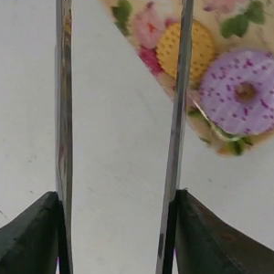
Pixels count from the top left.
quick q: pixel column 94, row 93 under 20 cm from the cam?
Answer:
no
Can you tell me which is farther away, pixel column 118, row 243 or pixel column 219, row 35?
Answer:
Looks like pixel column 118, row 243.
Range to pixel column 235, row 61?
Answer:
About 29.4 cm.
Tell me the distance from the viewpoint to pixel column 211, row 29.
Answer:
Pixel column 211, row 29 sits about 32.4 cm away.
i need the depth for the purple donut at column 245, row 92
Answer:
Estimated at 30.7 cm.
